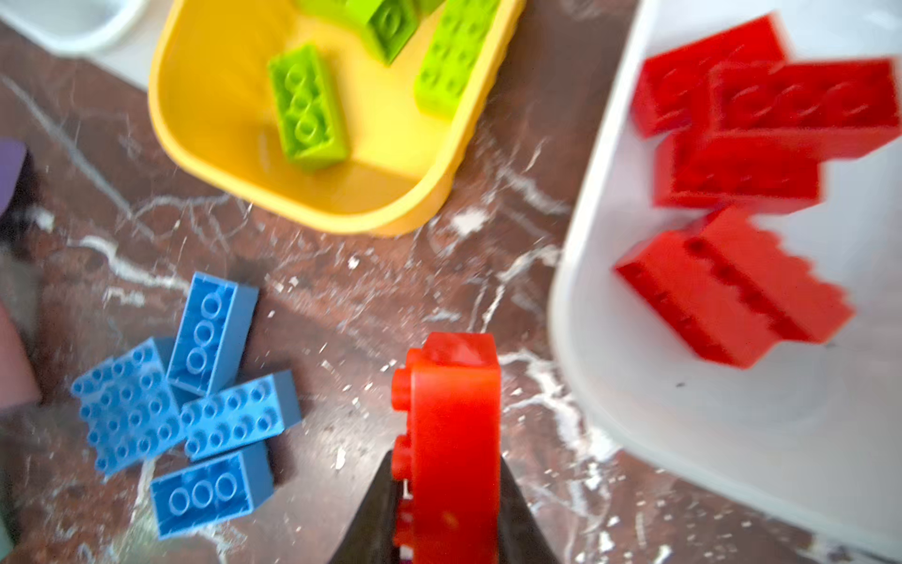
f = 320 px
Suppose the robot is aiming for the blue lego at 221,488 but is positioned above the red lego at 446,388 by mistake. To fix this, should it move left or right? left
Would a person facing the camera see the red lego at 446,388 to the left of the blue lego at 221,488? yes
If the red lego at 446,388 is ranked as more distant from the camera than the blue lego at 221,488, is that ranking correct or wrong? wrong
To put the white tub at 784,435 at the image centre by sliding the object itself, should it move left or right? left
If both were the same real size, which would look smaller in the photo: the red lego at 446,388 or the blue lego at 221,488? the blue lego
